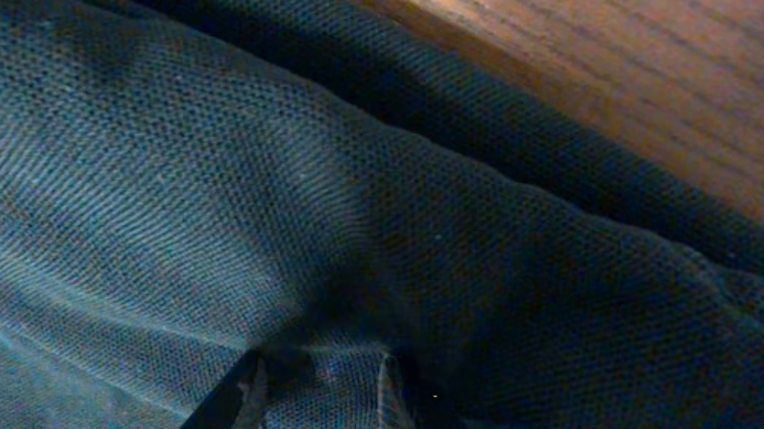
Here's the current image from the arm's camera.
In the gripper frame, how far must I translate up or down so I'm aligned with the black fabric at pixel x=131, y=198? -> Go 1.6 inches up.
depth of the black fabric at pixel x=131, y=198 -> Its depth is about 3.2 inches.
Where's the black fabric at pixel x=131, y=198 relative to the claw, left or right? -> Hmm, left.
